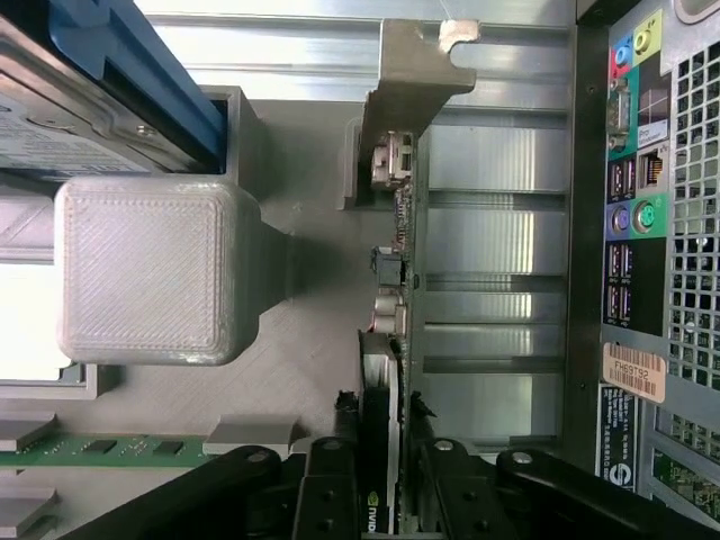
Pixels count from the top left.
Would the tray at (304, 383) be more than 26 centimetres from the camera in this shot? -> no
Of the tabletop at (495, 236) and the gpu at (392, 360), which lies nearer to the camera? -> the gpu
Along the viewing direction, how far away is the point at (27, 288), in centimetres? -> 18.6 centimetres
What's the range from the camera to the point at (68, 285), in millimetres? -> 65 millimetres
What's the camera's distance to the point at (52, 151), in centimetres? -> 14.0 centimetres
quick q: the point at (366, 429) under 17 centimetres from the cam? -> yes
